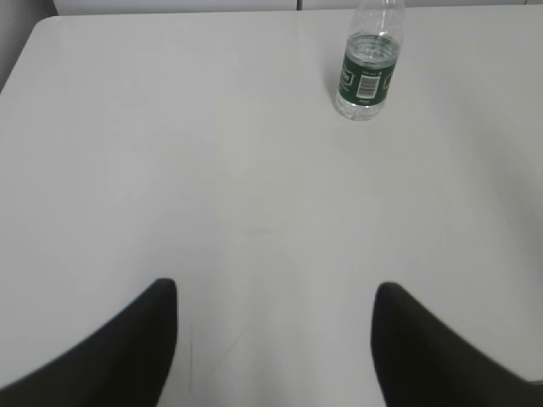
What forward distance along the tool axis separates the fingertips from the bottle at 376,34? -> 36.4 cm
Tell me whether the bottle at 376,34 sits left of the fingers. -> no
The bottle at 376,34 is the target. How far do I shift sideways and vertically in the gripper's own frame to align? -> right by 10.4 cm and up by 6.7 cm
